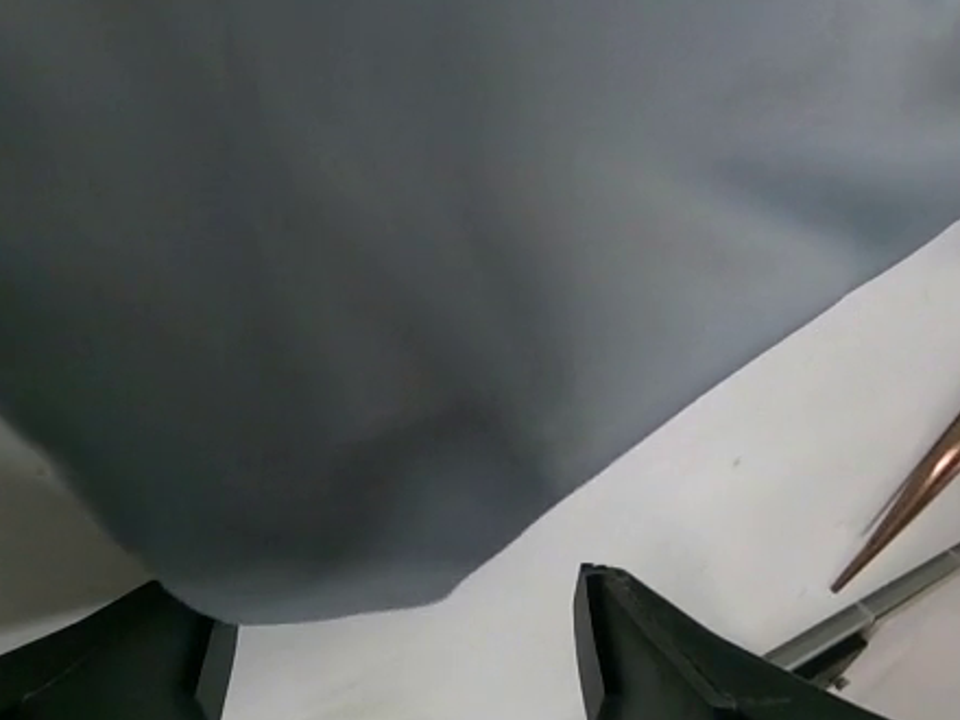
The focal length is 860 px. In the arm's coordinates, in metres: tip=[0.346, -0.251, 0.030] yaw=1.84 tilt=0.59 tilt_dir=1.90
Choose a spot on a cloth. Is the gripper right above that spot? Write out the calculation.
Cloth: pixel (334, 252)
Spot straight below the gripper: (380, 554)
Offset right in the picture ~ -0.002 m
Offset up in the picture ~ 0.063 m
Picture right, in the arm's axes = (cos(yaw), sin(yaw)) = (cos(1.84), sin(1.84)) = (-0.266, 0.964)
Picture up, in the arm's axes = (-sin(yaw), cos(yaw)) = (-0.964, -0.266)
Move = offset right * picture right + offset up * picture up = -0.002 * (-0.266, 0.964) + 0.063 * (-0.964, -0.266) = (-0.060, -0.019) m
Target = tip + move = (0.346, -0.251) + (-0.060, -0.019) = (0.286, -0.270) m
Distance to move = sqrt((-0.060)**2 + (-0.019)**2) = 0.063 m
Lined up (within 0.02 m)? 0.063 >= 0.02, so no
